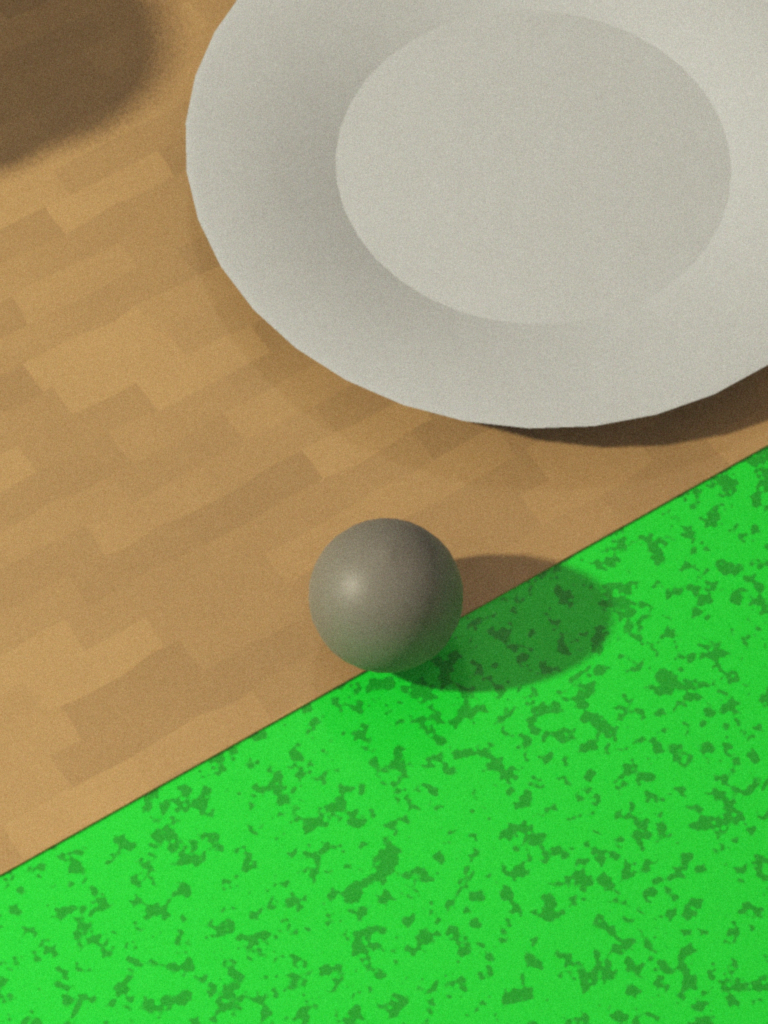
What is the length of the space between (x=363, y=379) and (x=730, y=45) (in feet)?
0.573

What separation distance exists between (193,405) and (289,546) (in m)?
0.056

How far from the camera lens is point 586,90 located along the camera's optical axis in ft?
3.353

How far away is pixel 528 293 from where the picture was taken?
981 millimetres

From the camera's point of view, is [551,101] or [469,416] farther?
[551,101]

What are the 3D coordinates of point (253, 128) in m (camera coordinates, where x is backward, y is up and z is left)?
(-1.002, 0.117, 0.040)

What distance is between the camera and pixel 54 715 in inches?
35.78

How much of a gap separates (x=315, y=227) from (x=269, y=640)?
0.139m

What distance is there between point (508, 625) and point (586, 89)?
0.630 feet

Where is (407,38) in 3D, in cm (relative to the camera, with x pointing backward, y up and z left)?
(-103.2, 14.9, -0.7)

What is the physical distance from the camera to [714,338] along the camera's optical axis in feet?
3.155

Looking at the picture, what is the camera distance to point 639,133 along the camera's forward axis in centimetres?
101.3

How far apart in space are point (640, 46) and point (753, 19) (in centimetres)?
3.6

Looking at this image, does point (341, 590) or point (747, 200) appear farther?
point (747, 200)

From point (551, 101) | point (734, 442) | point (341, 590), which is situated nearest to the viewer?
point (341, 590)

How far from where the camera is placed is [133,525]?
942 millimetres

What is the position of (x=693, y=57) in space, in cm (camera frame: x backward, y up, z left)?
(-102.7, 14.2, -9.7)

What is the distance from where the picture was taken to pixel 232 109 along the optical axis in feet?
3.294

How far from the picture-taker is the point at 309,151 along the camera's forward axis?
100.5 cm

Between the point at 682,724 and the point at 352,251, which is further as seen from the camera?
the point at 352,251

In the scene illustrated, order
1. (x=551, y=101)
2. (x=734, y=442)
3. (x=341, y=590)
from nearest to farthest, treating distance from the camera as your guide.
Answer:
(x=341, y=590)
(x=734, y=442)
(x=551, y=101)

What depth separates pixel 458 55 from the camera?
3.377 ft

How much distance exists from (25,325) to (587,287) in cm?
16.8
